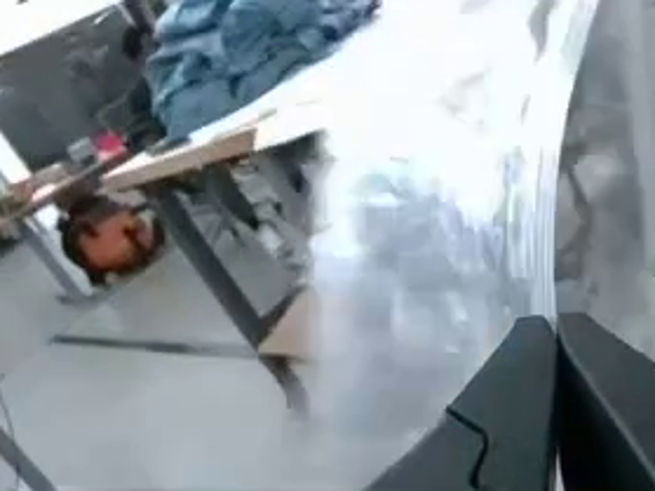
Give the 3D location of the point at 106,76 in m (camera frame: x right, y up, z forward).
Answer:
(-1.323, 1.050, 5.034)

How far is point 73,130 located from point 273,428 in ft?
9.748

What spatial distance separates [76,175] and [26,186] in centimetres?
34.1

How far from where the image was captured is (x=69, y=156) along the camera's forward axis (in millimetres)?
5048

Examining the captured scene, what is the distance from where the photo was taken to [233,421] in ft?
9.794

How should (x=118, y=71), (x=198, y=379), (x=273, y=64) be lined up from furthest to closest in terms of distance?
(x=118, y=71)
(x=198, y=379)
(x=273, y=64)

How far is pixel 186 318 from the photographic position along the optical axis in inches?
164.22

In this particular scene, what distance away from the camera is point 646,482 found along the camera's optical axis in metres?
0.060

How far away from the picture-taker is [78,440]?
360.7 cm

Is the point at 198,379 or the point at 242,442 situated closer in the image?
the point at 242,442

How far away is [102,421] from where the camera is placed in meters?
3.649

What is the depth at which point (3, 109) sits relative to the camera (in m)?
4.978

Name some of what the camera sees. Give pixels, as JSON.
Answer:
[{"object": "clear bag", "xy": [545, 287]}]

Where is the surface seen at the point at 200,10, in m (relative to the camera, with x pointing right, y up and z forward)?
(-0.305, 0.587, 1.982)

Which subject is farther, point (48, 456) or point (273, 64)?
point (48, 456)

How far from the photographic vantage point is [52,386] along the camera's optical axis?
4401mm

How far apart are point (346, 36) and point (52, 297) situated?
12.407ft
